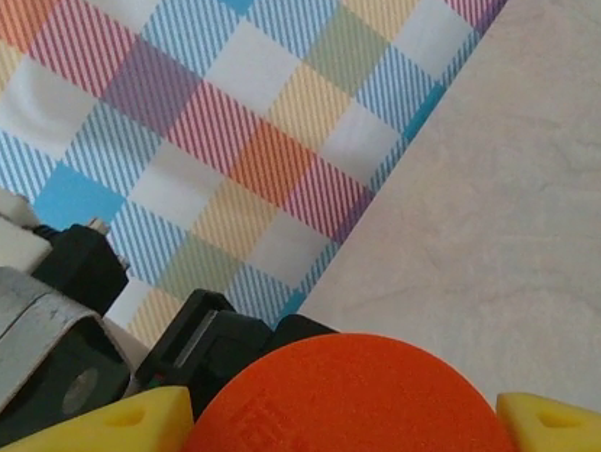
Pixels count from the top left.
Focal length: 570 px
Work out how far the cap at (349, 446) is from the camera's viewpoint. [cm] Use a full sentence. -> The z-distance from the camera to the cap at (349, 446) is 8 cm.
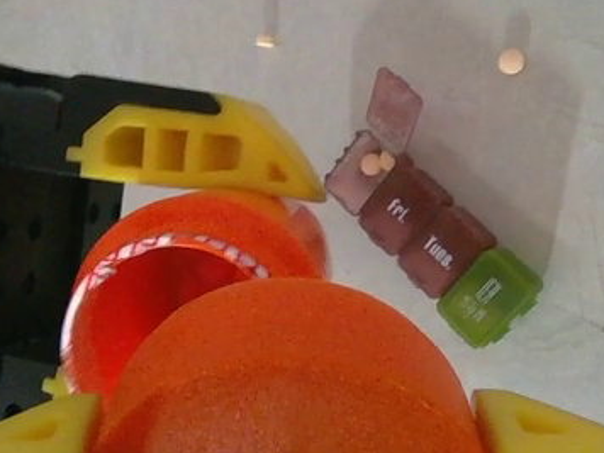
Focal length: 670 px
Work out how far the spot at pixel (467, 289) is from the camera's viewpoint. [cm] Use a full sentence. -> The z-distance from the camera to the spot at pixel (467, 289) is 31 cm.
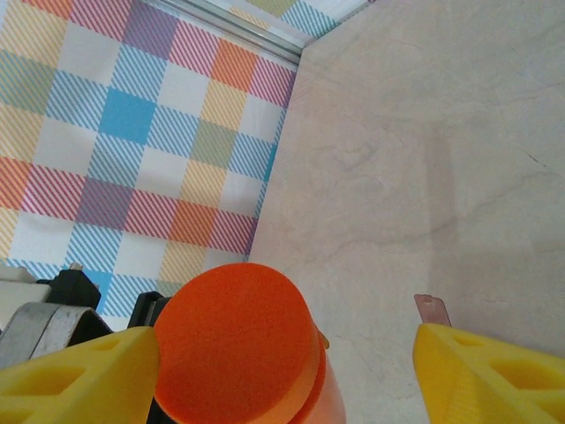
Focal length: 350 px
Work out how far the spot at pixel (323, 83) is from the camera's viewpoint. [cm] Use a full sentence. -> The z-distance from the camera to the spot at pixel (323, 83) is 61 cm.
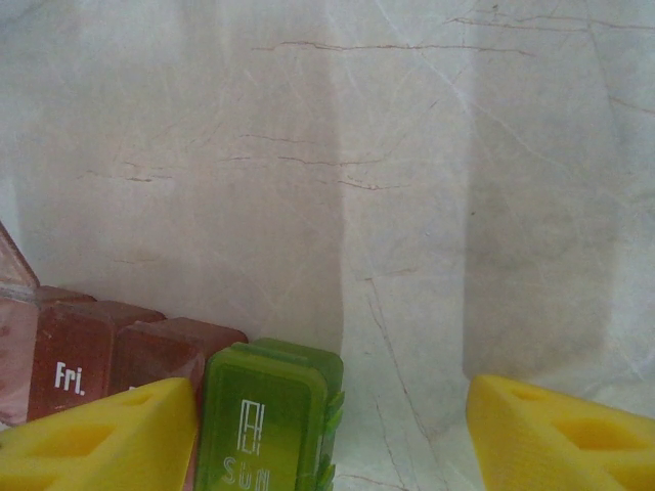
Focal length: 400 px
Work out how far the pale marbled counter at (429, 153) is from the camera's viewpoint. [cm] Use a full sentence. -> The z-distance from the camera to the pale marbled counter at (429, 153) is 10 cm.
